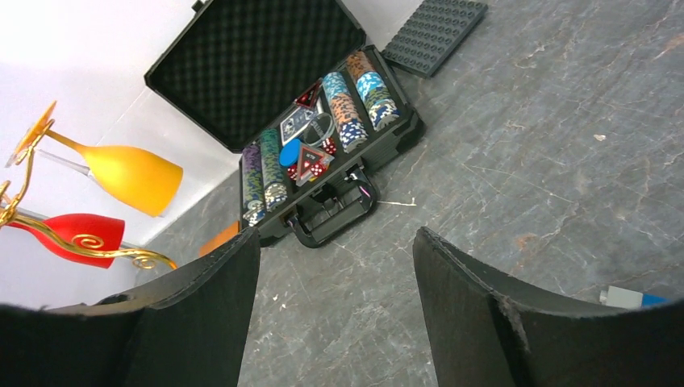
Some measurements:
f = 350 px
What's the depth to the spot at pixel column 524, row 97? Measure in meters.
~0.406 m

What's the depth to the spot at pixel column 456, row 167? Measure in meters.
~0.425 m

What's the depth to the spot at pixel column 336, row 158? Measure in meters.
~0.497 m

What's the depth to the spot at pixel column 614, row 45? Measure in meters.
~0.367 m

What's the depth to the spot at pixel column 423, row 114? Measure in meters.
~0.497 m

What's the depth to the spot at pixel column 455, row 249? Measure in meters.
~0.116 m

